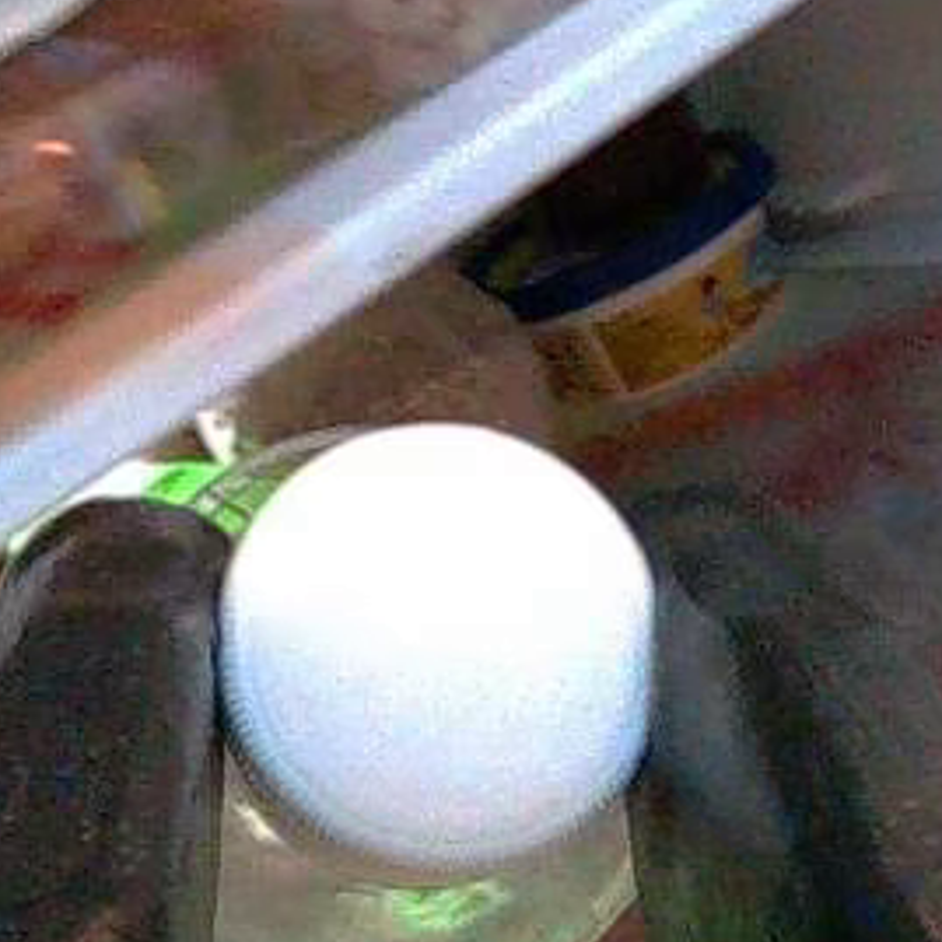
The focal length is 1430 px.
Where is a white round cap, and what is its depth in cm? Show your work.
Pixel: (435, 597)
Endpoints: (435, 425), (435, 873)
Size in pixels = 873 - 425 = 448 px
Real size ~ 2.8 cm
Depth = focal length * real size / size in pixels = 1430 * 2.8 / 448 = 8.9 cm
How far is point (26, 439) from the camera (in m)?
0.137
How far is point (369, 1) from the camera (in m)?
0.166
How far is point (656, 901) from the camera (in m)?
0.089
